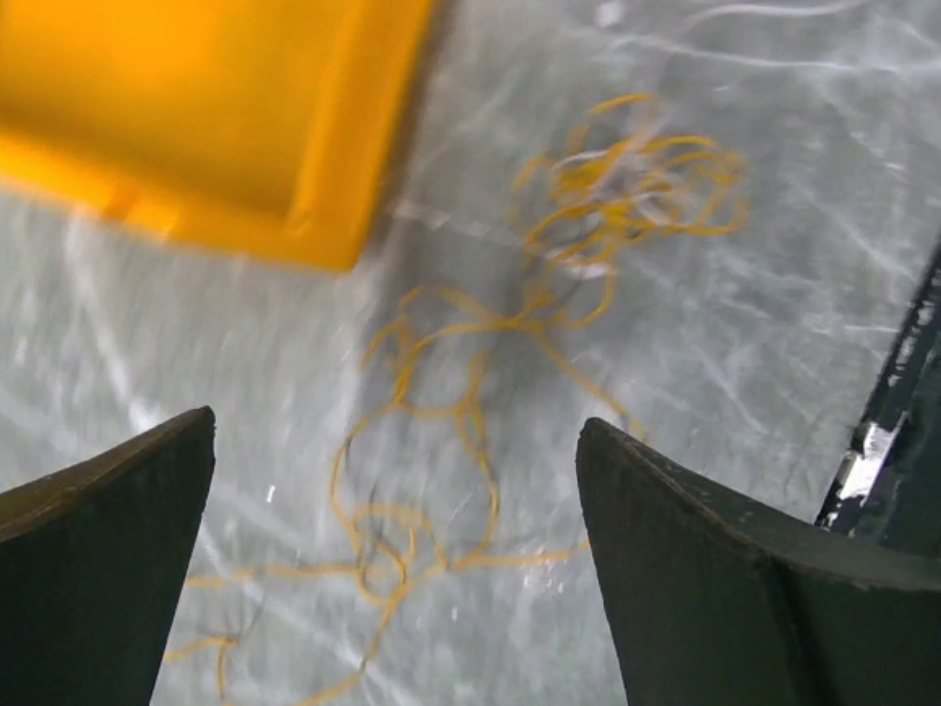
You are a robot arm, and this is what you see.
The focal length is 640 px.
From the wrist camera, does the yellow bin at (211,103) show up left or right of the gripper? left
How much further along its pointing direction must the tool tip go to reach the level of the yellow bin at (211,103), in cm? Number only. 14
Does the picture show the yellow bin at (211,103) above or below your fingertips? above
